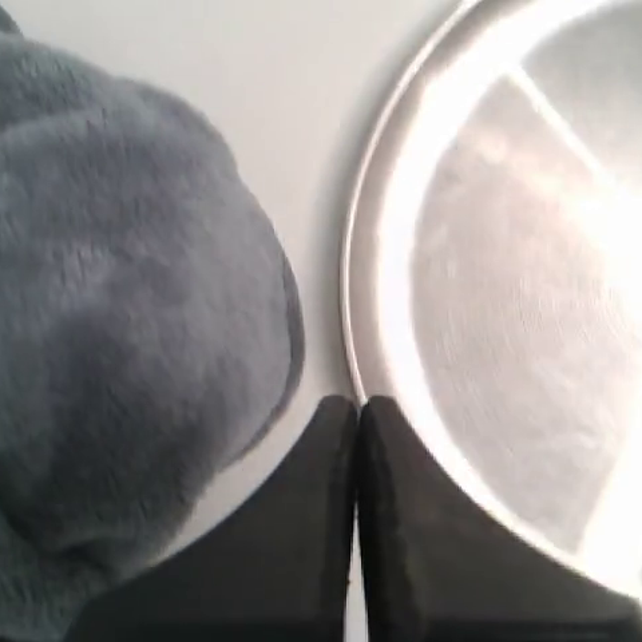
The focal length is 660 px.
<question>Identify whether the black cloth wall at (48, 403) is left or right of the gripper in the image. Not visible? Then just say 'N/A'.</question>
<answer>N/A</answer>
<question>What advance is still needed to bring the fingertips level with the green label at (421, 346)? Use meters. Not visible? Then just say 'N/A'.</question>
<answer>N/A</answer>
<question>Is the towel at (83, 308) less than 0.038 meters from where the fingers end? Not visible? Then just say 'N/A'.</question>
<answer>No.</answer>
